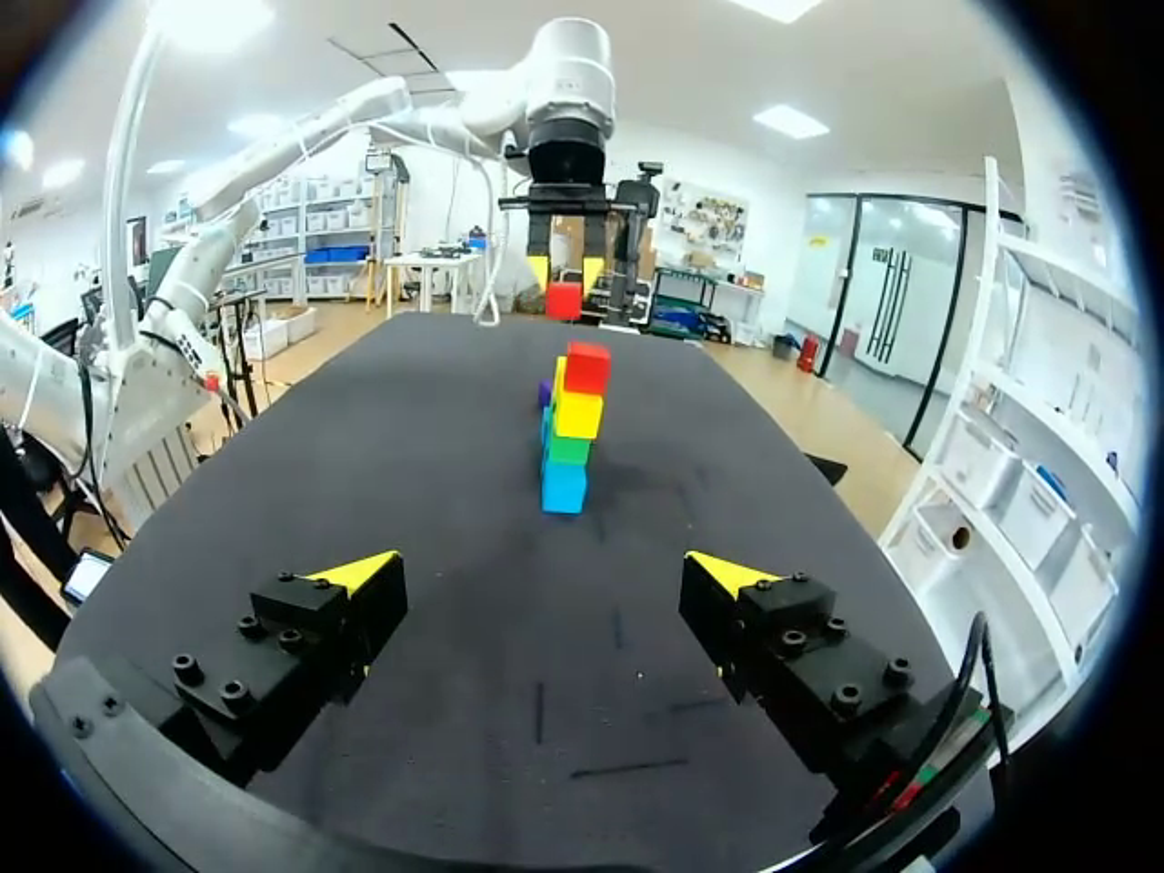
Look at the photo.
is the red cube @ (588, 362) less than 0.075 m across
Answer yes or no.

yes

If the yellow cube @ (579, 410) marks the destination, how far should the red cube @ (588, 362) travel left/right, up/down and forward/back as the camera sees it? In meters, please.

0.006 m left, 0.033 m down, 0.008 m forward

